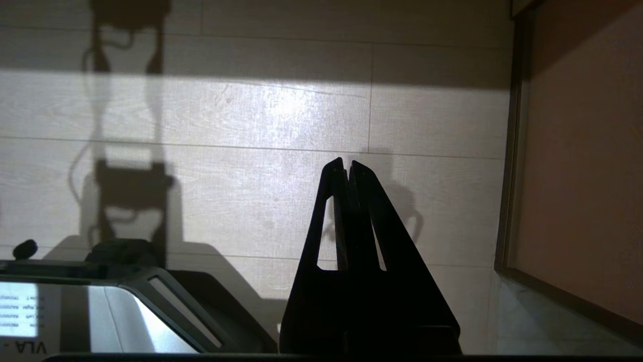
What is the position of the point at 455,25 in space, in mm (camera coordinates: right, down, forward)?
(236, -277, 576)

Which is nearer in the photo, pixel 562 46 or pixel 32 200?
pixel 562 46

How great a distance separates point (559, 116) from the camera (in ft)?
1.535

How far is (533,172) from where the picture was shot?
52.1 cm

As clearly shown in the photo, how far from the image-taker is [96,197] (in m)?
0.581

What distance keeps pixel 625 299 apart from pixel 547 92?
0.298 metres

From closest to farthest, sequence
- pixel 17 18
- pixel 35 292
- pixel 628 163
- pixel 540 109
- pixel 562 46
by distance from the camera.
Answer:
pixel 35 292 → pixel 628 163 → pixel 562 46 → pixel 540 109 → pixel 17 18

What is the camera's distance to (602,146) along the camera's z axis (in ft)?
1.300

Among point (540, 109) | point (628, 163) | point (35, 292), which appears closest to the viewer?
point (35, 292)

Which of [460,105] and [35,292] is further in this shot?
[460,105]

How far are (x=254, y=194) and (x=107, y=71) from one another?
339 millimetres

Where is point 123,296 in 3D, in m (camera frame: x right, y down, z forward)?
(-0.210, 0.122, 0.340)

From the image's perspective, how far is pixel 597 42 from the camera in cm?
40.8

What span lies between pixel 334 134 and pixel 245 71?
0.635ft

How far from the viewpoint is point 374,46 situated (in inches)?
22.68

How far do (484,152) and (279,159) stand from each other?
1.204 feet

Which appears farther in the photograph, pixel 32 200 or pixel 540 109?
pixel 32 200

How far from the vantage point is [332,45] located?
576 mm

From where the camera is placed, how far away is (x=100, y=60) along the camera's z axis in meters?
0.573

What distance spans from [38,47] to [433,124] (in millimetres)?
711

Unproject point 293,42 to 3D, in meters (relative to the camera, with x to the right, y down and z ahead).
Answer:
(-0.053, -0.244, 0.575)

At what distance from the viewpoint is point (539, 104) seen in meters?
0.510

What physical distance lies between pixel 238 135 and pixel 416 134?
1.039 ft
